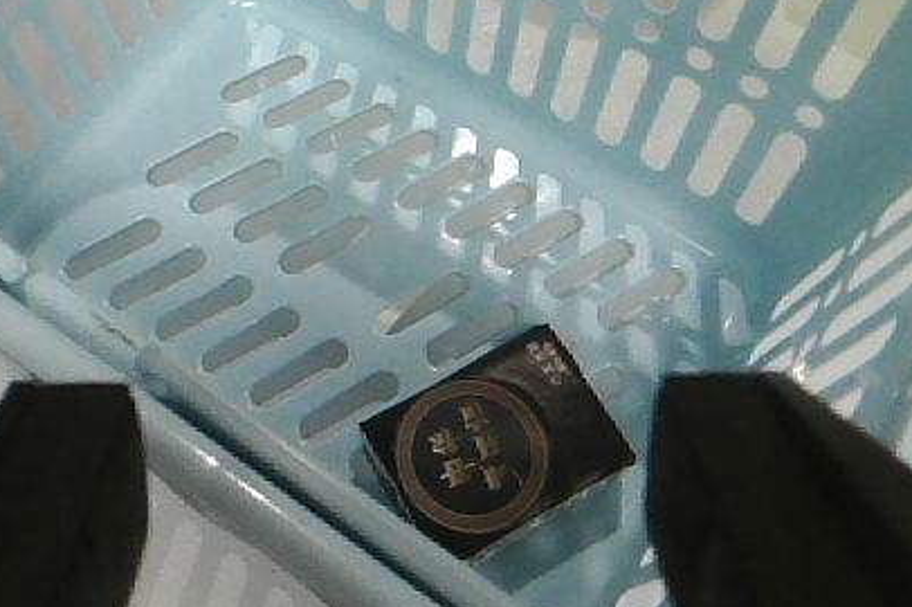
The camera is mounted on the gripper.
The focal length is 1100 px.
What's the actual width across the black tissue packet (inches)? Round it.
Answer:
2 inches
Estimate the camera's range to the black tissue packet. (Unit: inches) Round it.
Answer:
14 inches
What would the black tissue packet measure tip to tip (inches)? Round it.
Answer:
3 inches
